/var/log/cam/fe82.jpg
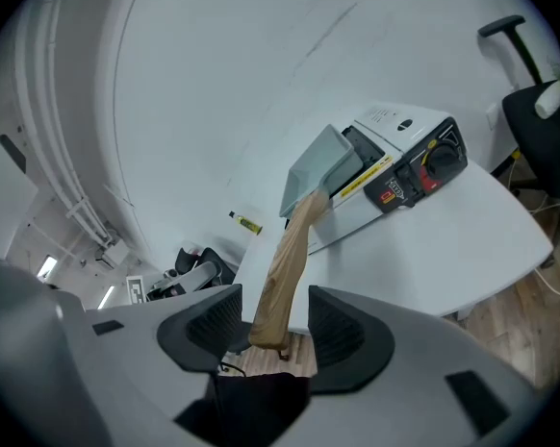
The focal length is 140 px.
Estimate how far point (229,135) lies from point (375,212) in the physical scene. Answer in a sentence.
A string stretched from point (375,212) to point (229,135) would measure 649 mm.
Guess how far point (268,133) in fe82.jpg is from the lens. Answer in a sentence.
The distance from the camera to point (268,133) in fe82.jpg is 545 mm.
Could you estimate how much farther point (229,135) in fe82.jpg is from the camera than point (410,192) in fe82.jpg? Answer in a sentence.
The depth of point (229,135) in fe82.jpg exceeds that of point (410,192) in fe82.jpg by 416 mm.
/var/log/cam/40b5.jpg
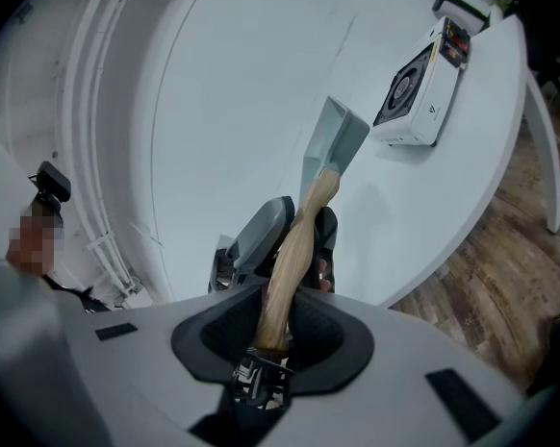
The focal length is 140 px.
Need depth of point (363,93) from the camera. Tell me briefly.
The depth of point (363,93) is 457 mm.
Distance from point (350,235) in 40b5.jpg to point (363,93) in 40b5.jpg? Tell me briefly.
From point (363,93) in 40b5.jpg to point (350,235) in 40b5.jpg it is 620 mm.
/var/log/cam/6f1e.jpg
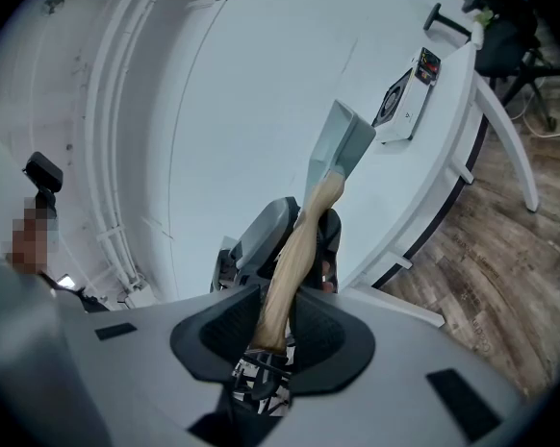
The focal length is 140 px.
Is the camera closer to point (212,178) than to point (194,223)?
Yes
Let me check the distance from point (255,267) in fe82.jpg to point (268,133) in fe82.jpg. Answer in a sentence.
As the crow flies, point (255,267) in fe82.jpg to point (268,133) in fe82.jpg is 559 mm.
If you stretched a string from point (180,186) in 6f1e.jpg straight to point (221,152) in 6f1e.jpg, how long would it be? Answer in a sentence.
The estimated distance from point (221,152) in 6f1e.jpg to point (180,186) in 6f1e.jpg is 565 mm.
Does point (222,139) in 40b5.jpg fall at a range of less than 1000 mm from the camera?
Yes
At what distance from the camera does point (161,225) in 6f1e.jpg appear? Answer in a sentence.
Judging by eye, point (161,225) in 6f1e.jpg is 1465 mm from the camera.
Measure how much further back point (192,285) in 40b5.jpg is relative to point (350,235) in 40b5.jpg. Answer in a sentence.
The camera's distance to point (192,285) in 40b5.jpg is greater than its distance to point (350,235) in 40b5.jpg by 1101 mm.
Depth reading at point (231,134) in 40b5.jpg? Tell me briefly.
Measured from the camera, point (231,134) in 40b5.jpg is 692 mm away.
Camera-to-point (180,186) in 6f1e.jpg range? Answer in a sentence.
Seen from the camera, point (180,186) in 6f1e.jpg lies at a depth of 1146 mm.
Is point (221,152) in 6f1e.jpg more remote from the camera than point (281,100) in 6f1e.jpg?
Yes
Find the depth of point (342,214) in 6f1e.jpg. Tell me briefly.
Point (342,214) in 6f1e.jpg lies at roughly 728 mm from the camera.
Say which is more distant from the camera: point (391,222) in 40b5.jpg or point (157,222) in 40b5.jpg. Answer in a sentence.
For point (391,222) in 40b5.jpg versus point (157,222) in 40b5.jpg, the deeper object is point (157,222) in 40b5.jpg.
